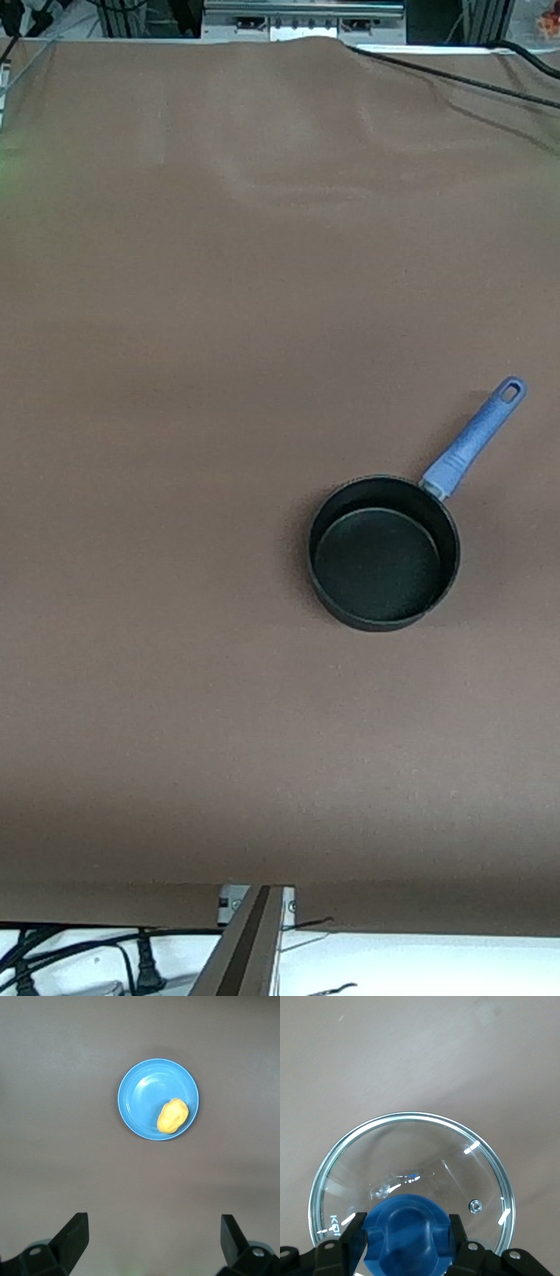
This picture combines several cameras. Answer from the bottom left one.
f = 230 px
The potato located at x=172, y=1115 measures 6.0 centimeters across.
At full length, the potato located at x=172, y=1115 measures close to 9.0 centimeters.
